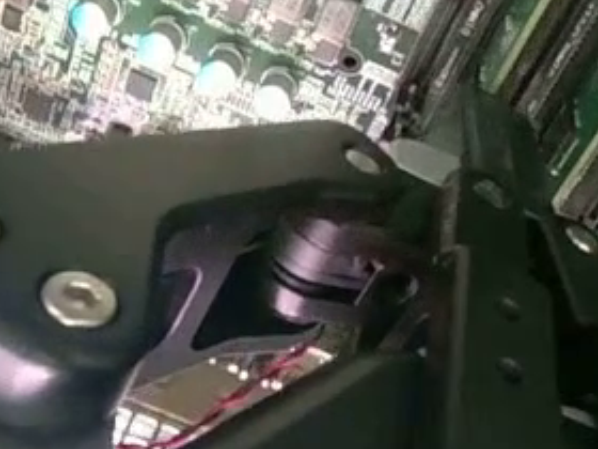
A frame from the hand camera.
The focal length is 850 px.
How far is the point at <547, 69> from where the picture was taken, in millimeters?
173 mm
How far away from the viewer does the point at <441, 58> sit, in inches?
6.9 in
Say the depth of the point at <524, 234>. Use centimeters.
11.7 cm
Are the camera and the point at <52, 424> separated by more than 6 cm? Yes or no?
yes
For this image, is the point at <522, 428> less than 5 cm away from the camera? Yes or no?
no
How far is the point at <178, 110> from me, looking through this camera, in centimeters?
19.9 cm
